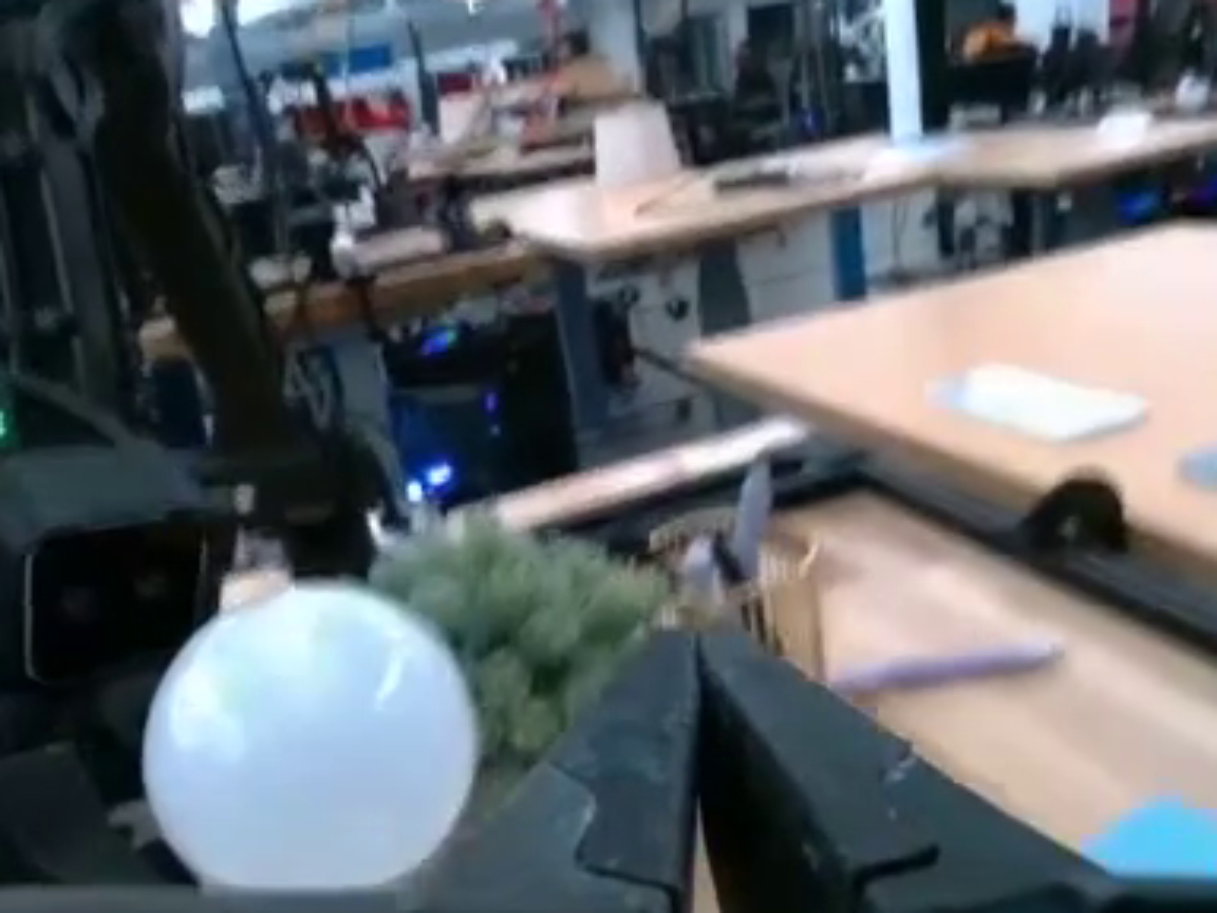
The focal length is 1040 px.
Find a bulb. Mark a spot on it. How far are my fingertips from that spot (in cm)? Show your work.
Where the fingertips would meet: at (696, 694), depth ~ 10.9 cm
Bulb: at (315, 724), depth ~ 17.7 cm
Forward = object depth - fingertip depth = 17.7 - 10.9 = 6.8 cm
Right of the fingertips ~ -5.9 cm
Down from the fingertips ~ 1.7 cm
Straight-line distance = sqrt(forward**2 + right**2 + down**2) = sqrt(6.8**2 + (-5.9)**2 + 1.7**2) = 9.2 cm
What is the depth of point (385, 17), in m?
3.44
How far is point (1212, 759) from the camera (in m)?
0.41
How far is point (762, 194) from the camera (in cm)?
212.8
